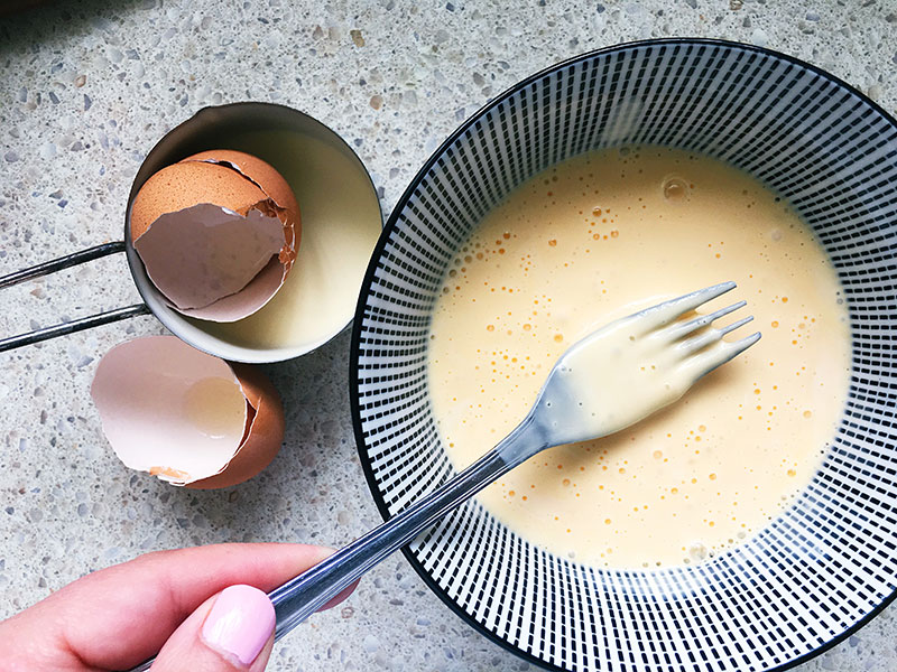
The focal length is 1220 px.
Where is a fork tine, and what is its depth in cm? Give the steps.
Pixel: (682, 305)
Edge pixels: (641, 322), (734, 283)
Apparent size = √((734 - 641)² + (322 - 283)²) = 101 px
True size ≈ 2.5 cm
Depth = focal length · true size / apparent size = 1220 · 2.5 / 101 = 30.2 cm
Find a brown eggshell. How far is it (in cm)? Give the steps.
Pixel: (191, 193)
Edge pixels: (131, 205), (251, 182)
Apparent size = √((251 - 131)² + (205 - 182)²) = 122 px
True size ≈ 3.0 cm
Depth = focal length · true size / apparent size = 1220 · 3.0 / 122 = 30.0 cm
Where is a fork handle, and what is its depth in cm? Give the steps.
Pixel: (395, 533)
Edge pixels: (276, 627), (538, 432)
Apparent size = √((538 - 276)² + (627 - 432)²) = 327 px
True size ≈ 7.5 cm
Depth = focal length · true size / apparent size = 1220 · 7.5 / 327 = 28.0 cm
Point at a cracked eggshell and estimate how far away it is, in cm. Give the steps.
Pixel: (187, 412)
Edge pixels: (93, 379), (279, 448)
Apparent size = √((279 - 93)² + (448 - 379)²) = 198 px
True size ≈ 5.2 cm
Depth = focal length · true size / apparent size = 1220 · 5.2 / 198 = 32.0 cm
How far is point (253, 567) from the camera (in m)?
0.305
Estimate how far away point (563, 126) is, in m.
0.298
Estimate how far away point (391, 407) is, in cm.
29.4
